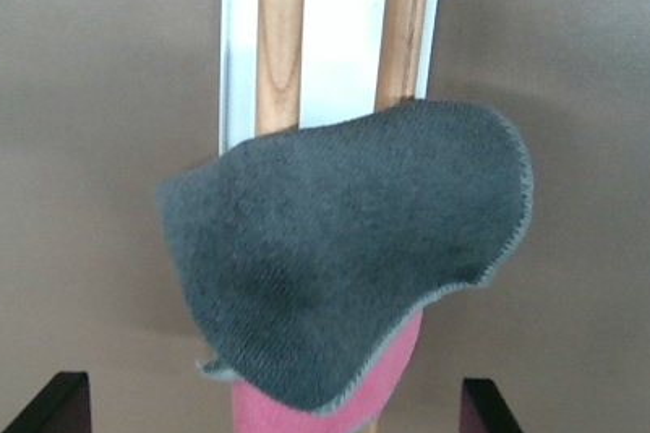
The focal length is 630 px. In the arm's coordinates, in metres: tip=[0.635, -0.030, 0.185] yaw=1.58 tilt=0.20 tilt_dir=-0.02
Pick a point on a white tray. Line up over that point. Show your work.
White tray: at (334, 20)
Spot straight below the gripper: (286, 311)
Offset right in the picture ≈ 0.020 m
Offset up in the picture ≈ 0.091 m
Picture right, in the arm's axes = (cos(yaw), sin(yaw)) = (cos(1.58), sin(1.58)) = (-0.009, 1.000)
Picture up, in the arm's axes = (-sin(yaw), cos(yaw)) = (-1.000, -0.009)
Move = offset right × picture right + offset up × picture up = 0.020 × (-0.009, 1.000) + 0.091 × (-1.000, -0.009) = (-0.091, 0.019) m
New position = tip + move = (0.635, -0.030) + (-0.091, 0.019) = (0.544, -0.011) m
Length of the move = √((-0.091)² + 0.019²) = 0.093 m
Lined up to begin with (within 0.02 m)? 0.093 ≥ 0.02, so no
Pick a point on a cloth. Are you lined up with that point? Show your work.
Cloth: at (352, 247)
Spot straight below the gripper: (286, 311)
Offset right in the picture ≈ 0.022 m
Offset up in the picture ≈ 0.021 m
Picture right, in the arm's axes = (cos(yaw), sin(yaw)) = (cos(1.58), sin(1.58)) = (-0.009, 1.000)
Picture up, in the arm's axes = (-sin(yaw), cos(yaw)) = (-1.000, -0.009)
Move = offset right × picture right + offset up × picture up = 0.022 × (-0.009, 1.000) + 0.021 × (-1.000, -0.009) = (-0.021, 0.022) m
New position = tip + move = (0.635, -0.030) + (-0.021, 0.022) = (0.614, -0.008) m
Length of the move = √((-0.021)² + 0.022²) = 0.030 m
Lined up (within 0.02 m)? 0.030 ≥ 0.02, so no
